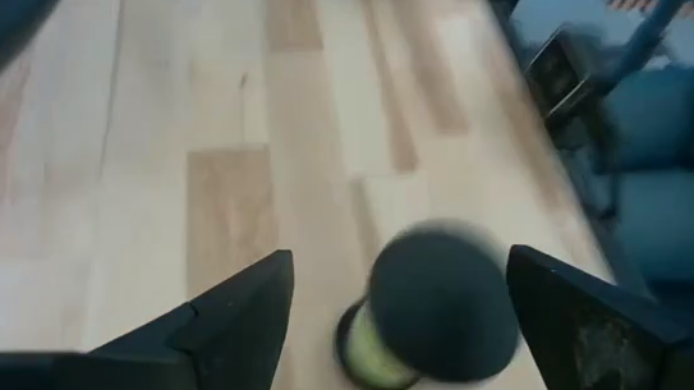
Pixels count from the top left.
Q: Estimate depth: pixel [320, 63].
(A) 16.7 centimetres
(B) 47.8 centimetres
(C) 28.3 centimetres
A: C
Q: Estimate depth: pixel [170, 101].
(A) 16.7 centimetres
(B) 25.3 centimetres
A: B
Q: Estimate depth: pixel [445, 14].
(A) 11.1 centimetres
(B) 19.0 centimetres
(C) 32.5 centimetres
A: C
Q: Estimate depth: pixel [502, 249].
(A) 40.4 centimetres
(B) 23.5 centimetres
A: B
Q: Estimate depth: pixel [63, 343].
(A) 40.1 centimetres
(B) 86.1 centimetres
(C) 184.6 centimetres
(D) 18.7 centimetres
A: D
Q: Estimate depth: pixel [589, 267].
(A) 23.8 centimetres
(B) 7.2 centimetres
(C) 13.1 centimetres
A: A
